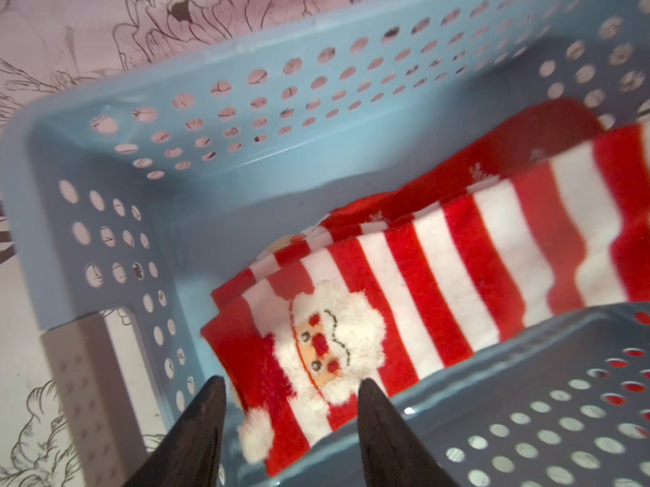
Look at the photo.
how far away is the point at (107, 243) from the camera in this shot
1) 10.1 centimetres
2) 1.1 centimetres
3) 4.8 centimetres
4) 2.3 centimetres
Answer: 1
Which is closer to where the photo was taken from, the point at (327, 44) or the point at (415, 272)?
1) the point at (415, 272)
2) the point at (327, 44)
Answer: 2
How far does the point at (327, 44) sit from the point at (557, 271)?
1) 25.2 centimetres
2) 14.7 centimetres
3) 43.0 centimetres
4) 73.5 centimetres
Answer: 2
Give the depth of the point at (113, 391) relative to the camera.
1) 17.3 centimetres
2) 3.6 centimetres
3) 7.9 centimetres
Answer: 3
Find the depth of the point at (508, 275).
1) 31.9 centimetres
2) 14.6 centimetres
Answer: 2
